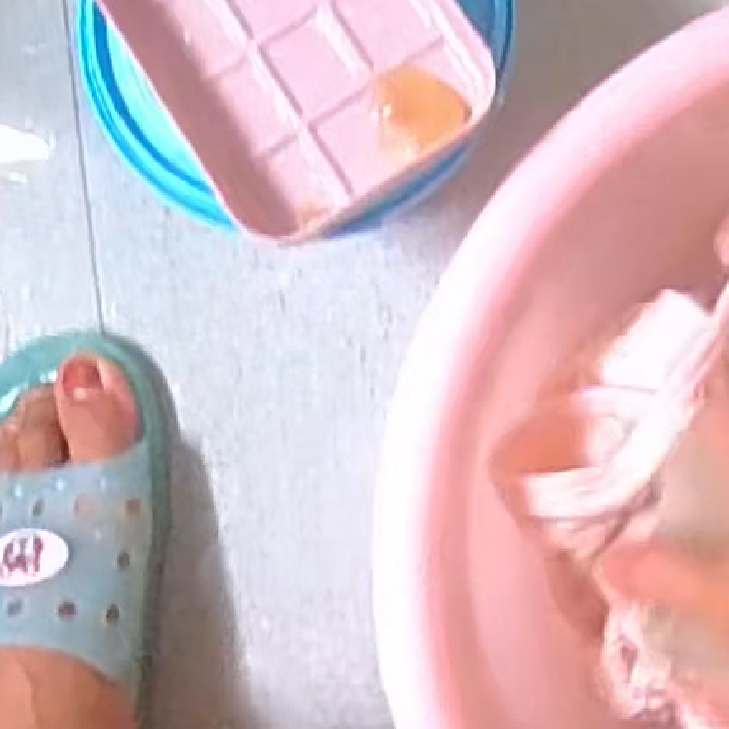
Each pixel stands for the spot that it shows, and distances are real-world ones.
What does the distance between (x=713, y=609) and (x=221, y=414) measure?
0.222m

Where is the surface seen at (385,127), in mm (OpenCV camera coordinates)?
(6, -71, 356)

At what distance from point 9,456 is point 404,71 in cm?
24.2

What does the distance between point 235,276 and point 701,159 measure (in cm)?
19.2

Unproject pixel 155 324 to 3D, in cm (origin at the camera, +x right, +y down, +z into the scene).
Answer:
(-8.7, -1.7, 50.4)

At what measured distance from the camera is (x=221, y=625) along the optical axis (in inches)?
20.00

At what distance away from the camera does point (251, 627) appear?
50.5cm

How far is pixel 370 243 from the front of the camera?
0.488m

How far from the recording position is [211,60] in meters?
0.363

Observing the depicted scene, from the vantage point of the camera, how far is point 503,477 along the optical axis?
16.48 inches

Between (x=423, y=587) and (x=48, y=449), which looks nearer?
(x=423, y=587)

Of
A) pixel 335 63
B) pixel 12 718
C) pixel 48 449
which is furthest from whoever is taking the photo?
pixel 48 449

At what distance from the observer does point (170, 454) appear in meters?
0.510

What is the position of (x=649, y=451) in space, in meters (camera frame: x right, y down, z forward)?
(0.095, 0.029, 0.401)

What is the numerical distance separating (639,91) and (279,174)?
11.2cm

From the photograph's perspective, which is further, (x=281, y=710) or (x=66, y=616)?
(x=281, y=710)

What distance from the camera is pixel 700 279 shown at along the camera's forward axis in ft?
1.479

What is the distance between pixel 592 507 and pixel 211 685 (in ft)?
0.643

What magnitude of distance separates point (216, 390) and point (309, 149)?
0.167 m

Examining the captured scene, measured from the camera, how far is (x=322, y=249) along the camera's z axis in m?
0.489

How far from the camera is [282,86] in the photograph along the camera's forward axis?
0.361 meters

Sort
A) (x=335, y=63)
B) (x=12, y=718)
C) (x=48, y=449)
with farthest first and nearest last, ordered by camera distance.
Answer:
(x=48, y=449), (x=12, y=718), (x=335, y=63)

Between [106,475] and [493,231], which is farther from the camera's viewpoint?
[106,475]
